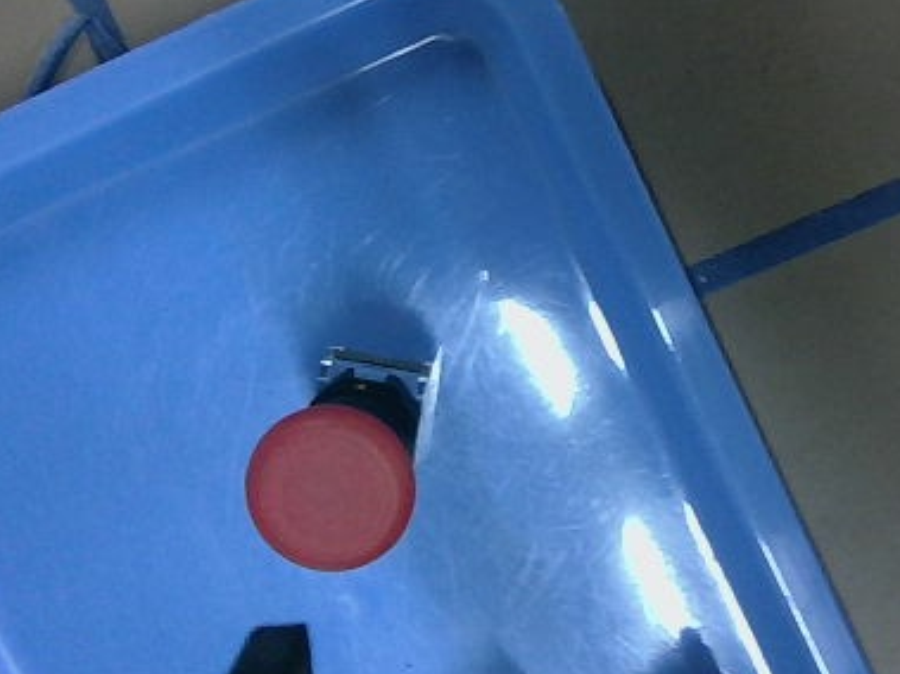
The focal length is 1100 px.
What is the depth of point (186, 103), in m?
0.270
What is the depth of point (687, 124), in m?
0.296
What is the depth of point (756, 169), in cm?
29.7
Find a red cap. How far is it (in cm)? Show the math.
Location: (328, 471)
Edge pixels: (248, 487), (414, 487)
Size in the image = 414 − 248 = 166 px
Real size ≈ 3.6 cm
Distance from the camera = focal length × real size ÷ size in the image = 1100 × 3.6 ÷ 166 = 23.9 cm
